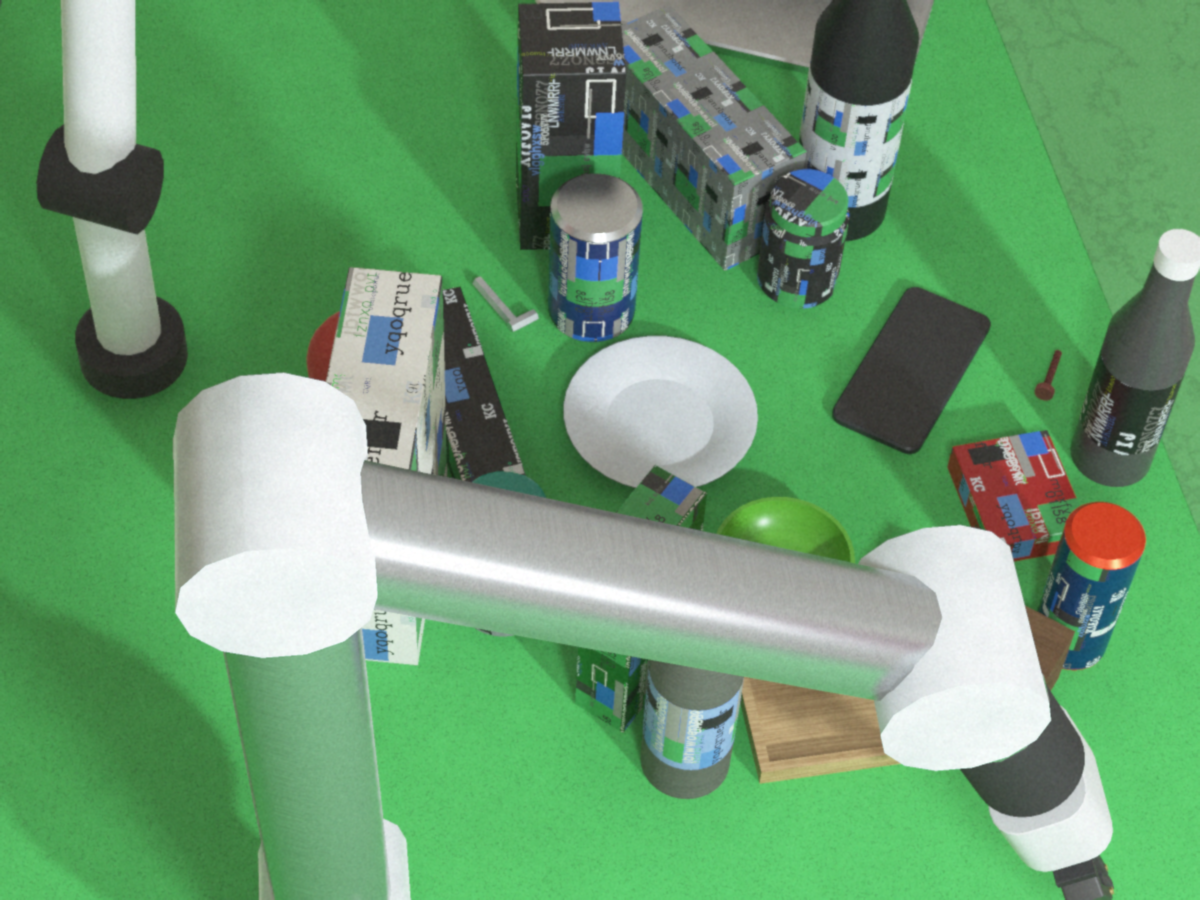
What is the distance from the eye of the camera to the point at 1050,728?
52.50 inches

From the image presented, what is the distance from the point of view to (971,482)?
1.76 m

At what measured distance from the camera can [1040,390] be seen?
1.83m

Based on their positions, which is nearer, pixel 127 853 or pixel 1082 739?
pixel 1082 739

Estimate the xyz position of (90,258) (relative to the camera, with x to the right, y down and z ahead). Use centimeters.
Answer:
(-35.2, -13.2, 171.0)

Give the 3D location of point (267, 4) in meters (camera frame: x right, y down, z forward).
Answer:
(-0.277, -0.371, 2.058)

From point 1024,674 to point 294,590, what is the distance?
38.5 cm

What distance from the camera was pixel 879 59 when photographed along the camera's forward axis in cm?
177.2

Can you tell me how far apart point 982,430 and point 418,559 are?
2.612 feet

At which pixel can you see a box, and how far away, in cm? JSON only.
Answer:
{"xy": [565, 104], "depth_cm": 178.2}

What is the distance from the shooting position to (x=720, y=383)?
71.81 inches

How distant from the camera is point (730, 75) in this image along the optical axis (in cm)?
189.0

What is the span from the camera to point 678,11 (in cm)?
205.4

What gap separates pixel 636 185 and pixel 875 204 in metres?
0.19

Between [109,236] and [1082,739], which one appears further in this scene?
[109,236]

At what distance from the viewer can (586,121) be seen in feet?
5.90

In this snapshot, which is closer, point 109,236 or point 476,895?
point 476,895

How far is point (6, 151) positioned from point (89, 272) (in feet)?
0.90
